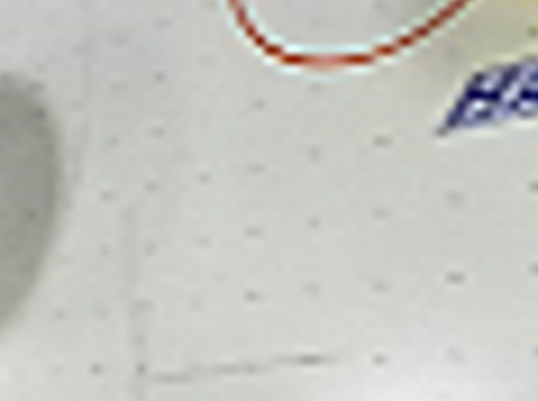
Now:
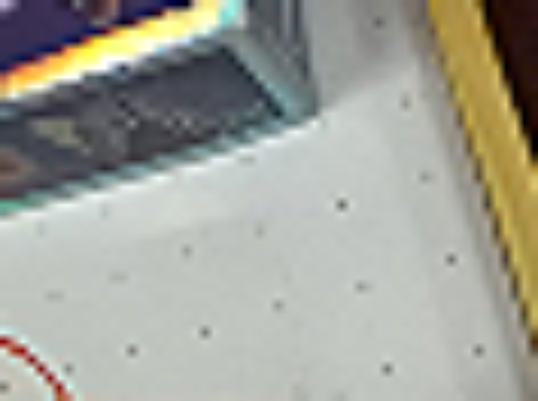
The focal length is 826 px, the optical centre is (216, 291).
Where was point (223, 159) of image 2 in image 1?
out of view
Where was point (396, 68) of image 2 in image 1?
out of view
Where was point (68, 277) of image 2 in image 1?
out of view
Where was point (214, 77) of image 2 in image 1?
out of view
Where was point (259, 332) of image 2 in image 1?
out of view
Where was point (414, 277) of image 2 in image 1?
out of view
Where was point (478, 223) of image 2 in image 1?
out of view
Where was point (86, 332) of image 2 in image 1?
out of view
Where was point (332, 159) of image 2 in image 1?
out of view
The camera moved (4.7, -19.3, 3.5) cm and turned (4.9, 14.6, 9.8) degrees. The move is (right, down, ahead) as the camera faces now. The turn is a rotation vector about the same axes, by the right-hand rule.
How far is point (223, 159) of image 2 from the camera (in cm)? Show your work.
Match in image 1: out of view, so can't triangulate
Estimated depth ~ 26.2 cm
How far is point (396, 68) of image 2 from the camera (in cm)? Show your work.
Match in image 1: out of view, so can't triangulate
Estimated depth ~ 24.3 cm
